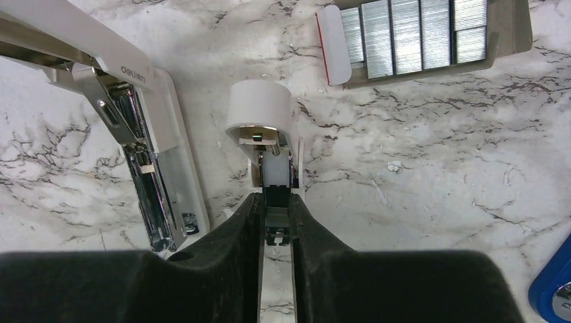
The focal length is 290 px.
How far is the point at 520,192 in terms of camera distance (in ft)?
0.51

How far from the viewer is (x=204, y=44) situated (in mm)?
154

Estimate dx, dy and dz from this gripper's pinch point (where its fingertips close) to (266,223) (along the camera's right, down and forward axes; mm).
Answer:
(-6, 13, 6)

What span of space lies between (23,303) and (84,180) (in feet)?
0.61

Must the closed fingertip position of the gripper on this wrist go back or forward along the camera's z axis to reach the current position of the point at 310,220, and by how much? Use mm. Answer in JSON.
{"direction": "back", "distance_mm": 45}

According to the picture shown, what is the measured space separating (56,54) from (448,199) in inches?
7.45

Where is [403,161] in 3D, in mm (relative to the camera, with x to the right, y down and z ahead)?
(63, -1, 159)

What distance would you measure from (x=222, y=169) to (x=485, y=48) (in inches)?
5.78

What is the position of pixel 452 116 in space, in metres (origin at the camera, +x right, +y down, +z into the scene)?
(0.085, -0.024, 0.149)

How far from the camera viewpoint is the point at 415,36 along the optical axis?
5.35 inches

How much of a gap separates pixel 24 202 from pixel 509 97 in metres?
0.30

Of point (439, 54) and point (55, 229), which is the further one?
point (55, 229)

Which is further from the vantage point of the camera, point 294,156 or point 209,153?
point 209,153

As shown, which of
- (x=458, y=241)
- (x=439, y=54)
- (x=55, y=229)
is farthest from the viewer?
(x=55, y=229)

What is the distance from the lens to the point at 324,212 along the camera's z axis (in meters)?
0.17

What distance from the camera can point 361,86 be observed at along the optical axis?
5.92 inches

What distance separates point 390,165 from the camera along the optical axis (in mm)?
160

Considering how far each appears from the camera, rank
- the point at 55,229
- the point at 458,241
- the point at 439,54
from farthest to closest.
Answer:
the point at 55,229, the point at 458,241, the point at 439,54

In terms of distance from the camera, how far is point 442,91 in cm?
14.7

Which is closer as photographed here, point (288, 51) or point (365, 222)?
point (288, 51)

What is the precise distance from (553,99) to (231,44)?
163 millimetres

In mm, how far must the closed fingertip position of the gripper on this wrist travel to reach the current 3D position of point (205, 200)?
55

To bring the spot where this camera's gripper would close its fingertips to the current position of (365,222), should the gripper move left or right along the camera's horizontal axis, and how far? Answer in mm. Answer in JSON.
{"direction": "right", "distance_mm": 51}

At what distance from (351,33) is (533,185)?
125 mm

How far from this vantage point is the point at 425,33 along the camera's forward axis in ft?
0.44

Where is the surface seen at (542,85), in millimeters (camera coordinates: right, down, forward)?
(124, -38, 140)

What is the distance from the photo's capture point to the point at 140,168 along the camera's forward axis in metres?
0.15
